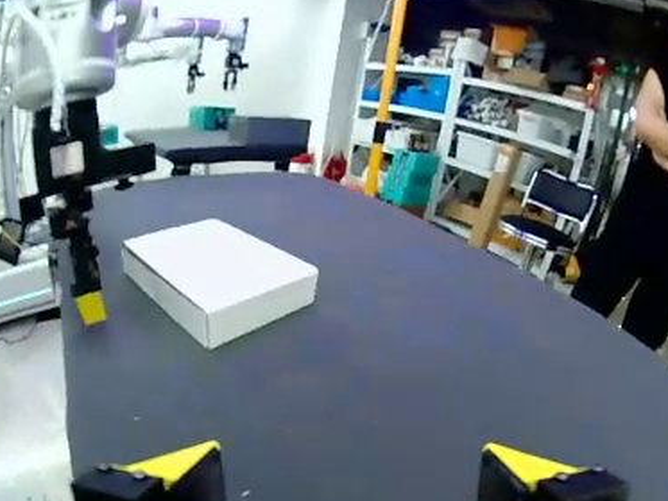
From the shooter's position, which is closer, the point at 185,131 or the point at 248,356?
the point at 248,356

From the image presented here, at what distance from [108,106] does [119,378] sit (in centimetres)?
313.9

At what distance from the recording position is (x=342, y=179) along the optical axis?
12.856 ft

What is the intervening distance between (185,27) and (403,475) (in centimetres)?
158.1

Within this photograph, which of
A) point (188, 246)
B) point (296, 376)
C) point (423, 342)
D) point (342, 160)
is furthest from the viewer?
point (342, 160)

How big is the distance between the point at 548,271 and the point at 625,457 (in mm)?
2423

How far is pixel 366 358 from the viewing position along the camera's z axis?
1.111 ft

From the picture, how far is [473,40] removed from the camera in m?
2.571

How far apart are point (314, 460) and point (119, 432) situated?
145mm

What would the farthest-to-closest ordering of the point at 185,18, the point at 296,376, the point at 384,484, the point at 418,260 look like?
the point at 185,18
the point at 418,260
the point at 296,376
the point at 384,484

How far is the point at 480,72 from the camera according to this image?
106.38 inches

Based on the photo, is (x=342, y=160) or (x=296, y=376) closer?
(x=296, y=376)

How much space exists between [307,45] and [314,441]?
4.021 m

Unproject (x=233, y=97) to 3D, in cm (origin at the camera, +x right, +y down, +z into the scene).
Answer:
(-94.2, -147.4, 327.1)

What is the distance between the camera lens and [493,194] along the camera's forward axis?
2.443 metres

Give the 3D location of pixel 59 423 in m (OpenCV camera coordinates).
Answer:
(-0.946, 0.539, 0.922)

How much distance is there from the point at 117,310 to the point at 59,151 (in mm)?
190

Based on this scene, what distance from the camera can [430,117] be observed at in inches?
120.53

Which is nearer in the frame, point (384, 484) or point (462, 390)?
point (384, 484)

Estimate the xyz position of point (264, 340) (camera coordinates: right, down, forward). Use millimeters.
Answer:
(-67, 84, 343)

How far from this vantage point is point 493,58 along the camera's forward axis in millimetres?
2530

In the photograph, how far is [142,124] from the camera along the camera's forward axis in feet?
9.192

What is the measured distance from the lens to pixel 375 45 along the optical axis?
3.612 m
